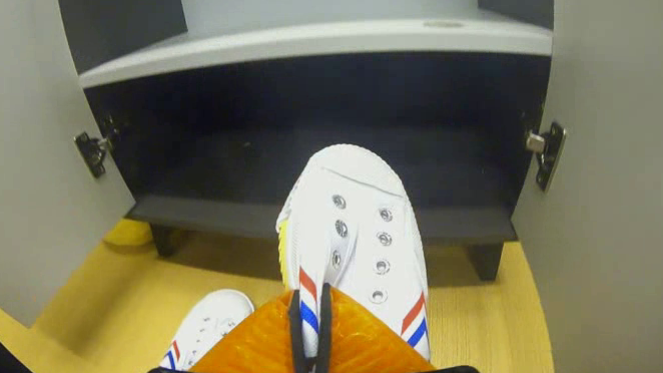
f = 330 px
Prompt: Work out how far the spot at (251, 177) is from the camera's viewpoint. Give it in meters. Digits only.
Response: 0.408

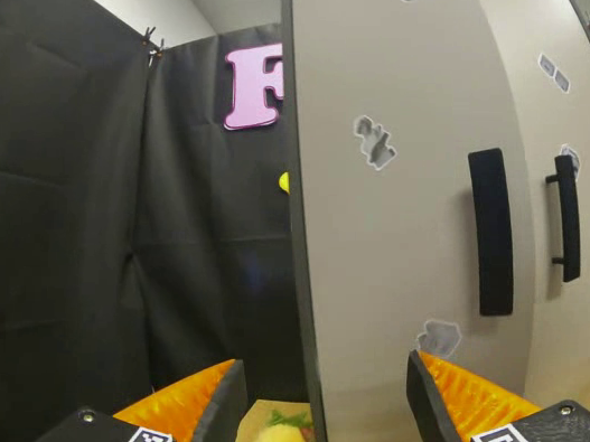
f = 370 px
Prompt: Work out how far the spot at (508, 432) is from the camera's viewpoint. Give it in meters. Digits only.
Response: 0.068

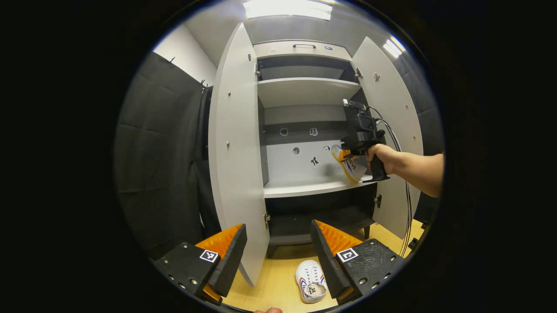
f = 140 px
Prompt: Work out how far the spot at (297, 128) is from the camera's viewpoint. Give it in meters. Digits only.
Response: 0.684

